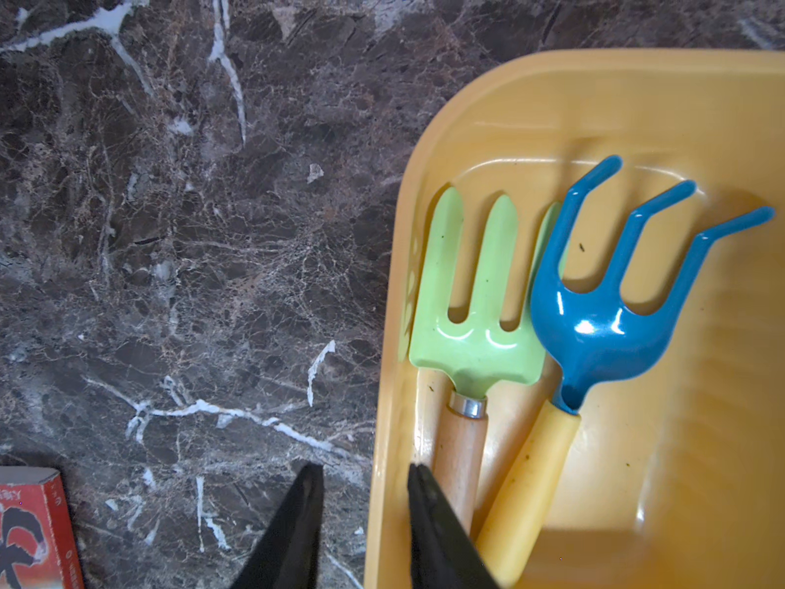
To line up with the gripper, the shallow yellow plastic storage box at [701, 496] should be shifted sideways, as seen in the image, to the left.
the on-screen vertical direction for getting the shallow yellow plastic storage box at [701, 496] to the blue fork at [606, 344] is up
With the camera unmoved, the horizontal direction the blue fork at [606, 344] must move in to be centred is left.
